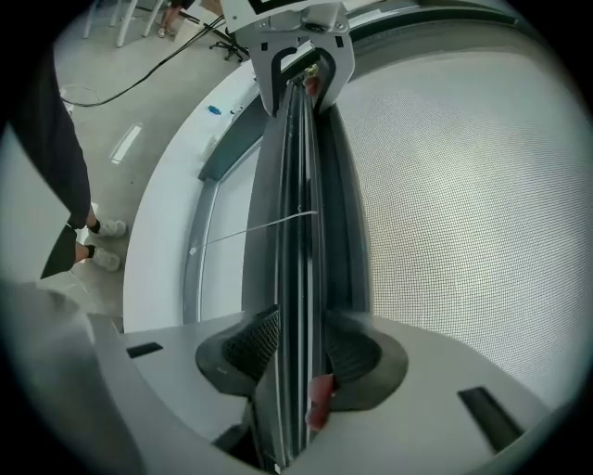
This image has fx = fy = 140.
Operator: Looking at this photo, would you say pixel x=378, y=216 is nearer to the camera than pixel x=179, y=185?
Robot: yes
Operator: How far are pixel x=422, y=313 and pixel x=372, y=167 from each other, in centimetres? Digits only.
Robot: 19.6
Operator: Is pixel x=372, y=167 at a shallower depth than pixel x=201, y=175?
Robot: yes
